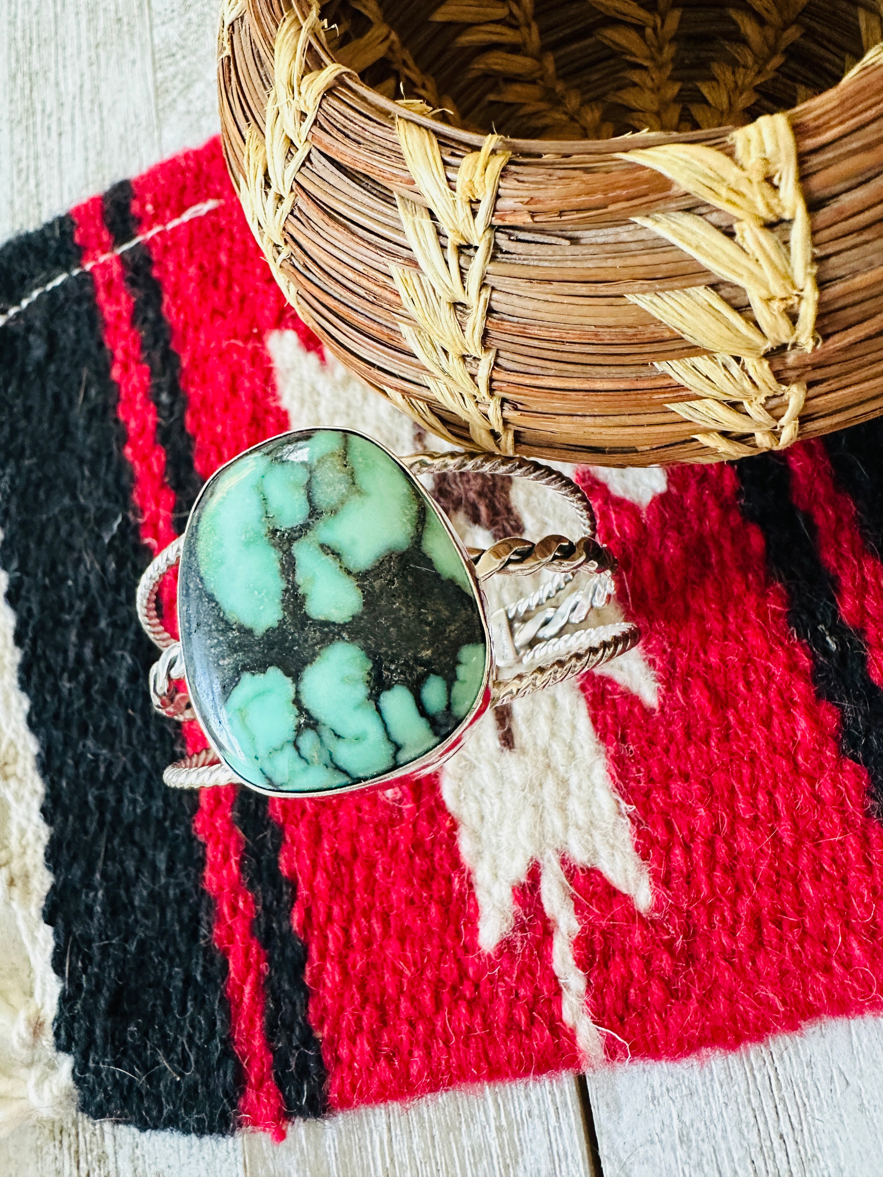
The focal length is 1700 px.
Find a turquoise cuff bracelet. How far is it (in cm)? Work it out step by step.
Pixel: (356, 616)
Edges: (161, 647), (613, 570)
Apparent size = sqrt((613 - 161)**2 + (647 - 570)**2) = 459 px
Physical size ~ 6.2 cm
Distance from the camera = focal length * physical size / apparent size = 1700 * 6.2 / 459 = 23.0 cm
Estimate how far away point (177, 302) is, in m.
0.304
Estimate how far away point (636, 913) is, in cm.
25.7
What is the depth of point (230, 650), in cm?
23.0
